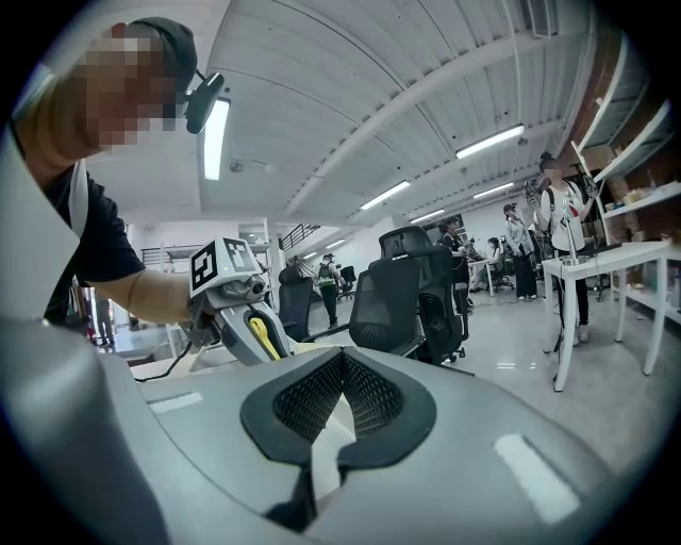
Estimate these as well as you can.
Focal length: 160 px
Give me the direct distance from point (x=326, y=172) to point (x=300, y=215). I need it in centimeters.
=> They're about 176.3 cm apart.
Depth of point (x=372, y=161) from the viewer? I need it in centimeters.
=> About 253.2 cm from the camera.
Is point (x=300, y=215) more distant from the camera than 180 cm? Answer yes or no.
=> Yes.
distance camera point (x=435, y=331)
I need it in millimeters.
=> Estimated at 844 mm.
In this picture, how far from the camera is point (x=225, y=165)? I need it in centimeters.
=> It's 184.7 cm away.
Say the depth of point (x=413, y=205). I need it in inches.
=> Roughly 179.2 in.
